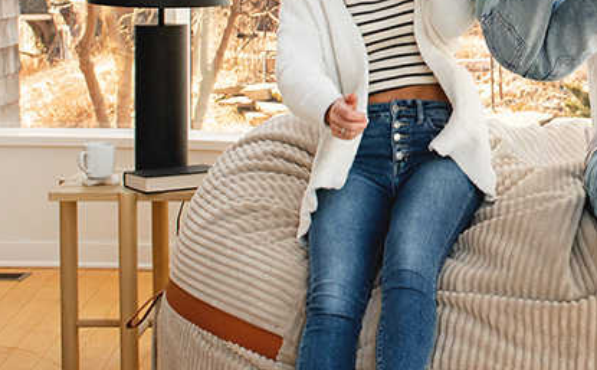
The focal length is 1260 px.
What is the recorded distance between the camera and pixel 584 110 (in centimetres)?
439

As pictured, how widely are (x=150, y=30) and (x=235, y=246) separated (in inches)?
46.0

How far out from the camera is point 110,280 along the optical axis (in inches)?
180

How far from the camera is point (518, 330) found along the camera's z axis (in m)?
2.15

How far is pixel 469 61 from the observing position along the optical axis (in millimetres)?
4577

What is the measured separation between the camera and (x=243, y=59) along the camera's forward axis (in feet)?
16.0

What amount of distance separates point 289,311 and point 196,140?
2.49 m

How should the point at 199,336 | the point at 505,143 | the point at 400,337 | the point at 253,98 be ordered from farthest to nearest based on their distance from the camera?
the point at 253,98, the point at 505,143, the point at 199,336, the point at 400,337

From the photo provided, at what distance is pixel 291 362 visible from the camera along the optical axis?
88.3 inches

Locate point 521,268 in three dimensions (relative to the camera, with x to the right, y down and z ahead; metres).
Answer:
(0.40, 0.15, 2.24)

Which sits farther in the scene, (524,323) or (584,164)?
(584,164)

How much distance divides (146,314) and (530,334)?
1.45 metres

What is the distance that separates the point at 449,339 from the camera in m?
2.16

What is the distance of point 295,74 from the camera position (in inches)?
91.4

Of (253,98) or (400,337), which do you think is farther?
(253,98)

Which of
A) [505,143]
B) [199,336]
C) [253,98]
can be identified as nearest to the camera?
[199,336]

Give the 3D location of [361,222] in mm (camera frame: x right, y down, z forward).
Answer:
(115, 68, 2281)

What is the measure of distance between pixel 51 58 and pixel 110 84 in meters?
0.24

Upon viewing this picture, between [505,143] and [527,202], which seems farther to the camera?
[505,143]

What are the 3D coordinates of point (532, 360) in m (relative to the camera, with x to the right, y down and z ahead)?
(0.40, 0.30, 2.13)

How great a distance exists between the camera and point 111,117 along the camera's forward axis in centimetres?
498

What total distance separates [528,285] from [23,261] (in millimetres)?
2972

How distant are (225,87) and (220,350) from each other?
8.59 ft
